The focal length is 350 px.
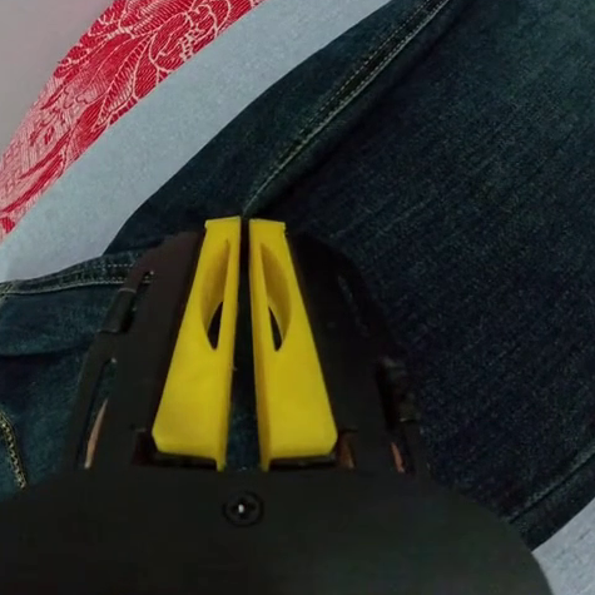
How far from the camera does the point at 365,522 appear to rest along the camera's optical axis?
5.3cm

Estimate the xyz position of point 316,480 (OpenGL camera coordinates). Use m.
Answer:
(0.004, -0.031, -0.057)

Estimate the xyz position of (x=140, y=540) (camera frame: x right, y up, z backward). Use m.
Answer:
(-0.023, -0.040, -0.046)

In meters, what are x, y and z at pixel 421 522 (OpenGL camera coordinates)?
(0.022, -0.039, -0.053)

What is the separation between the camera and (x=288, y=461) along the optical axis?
67 mm

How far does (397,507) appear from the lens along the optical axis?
5.5 centimetres

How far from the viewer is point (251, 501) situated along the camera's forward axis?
0.178 ft

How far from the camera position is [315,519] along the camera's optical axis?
53 mm

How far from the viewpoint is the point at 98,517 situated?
0.05m

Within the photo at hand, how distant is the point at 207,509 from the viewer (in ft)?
0.17

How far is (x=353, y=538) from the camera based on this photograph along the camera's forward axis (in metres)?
0.05

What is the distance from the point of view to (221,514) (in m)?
0.05
